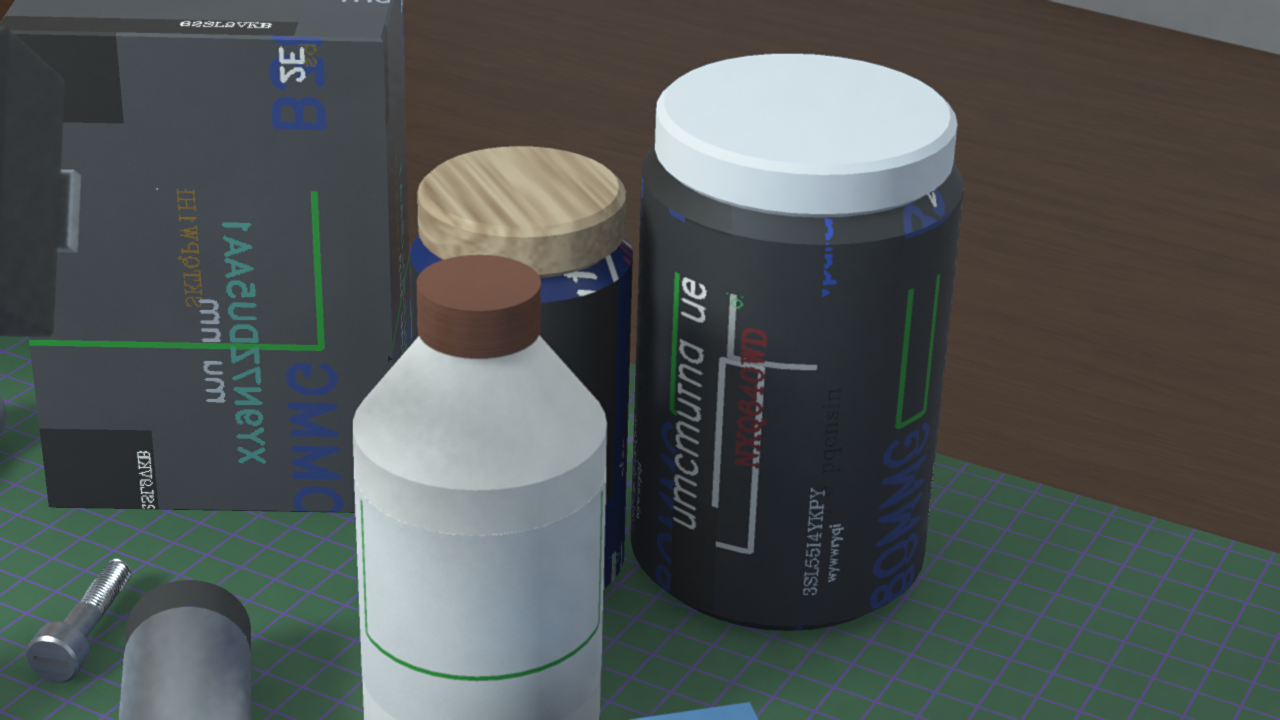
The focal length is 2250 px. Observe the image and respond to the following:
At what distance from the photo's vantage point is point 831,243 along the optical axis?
0.577 metres

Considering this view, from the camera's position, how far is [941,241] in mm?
597

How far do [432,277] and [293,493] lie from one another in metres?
0.162

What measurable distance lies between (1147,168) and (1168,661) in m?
2.162

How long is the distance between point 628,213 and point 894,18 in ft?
2.486

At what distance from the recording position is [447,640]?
558 millimetres

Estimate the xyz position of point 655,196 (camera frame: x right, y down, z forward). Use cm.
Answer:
(0.4, -4.4, 59.9)

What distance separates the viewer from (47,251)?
1.273ft

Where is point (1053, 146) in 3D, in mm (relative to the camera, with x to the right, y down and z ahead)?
(509, -263, 2774)

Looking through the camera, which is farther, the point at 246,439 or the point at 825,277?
the point at 246,439

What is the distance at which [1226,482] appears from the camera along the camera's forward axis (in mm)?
2094

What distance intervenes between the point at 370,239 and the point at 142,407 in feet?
0.295

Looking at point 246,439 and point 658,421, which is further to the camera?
point 246,439

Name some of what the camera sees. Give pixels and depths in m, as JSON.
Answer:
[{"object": "jar", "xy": [792, 336], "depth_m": 0.590}]

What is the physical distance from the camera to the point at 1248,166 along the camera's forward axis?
2.736 m

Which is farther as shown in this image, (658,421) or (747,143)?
(658,421)

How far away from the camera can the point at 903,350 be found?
0.602m

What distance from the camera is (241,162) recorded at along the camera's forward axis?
2.075 ft
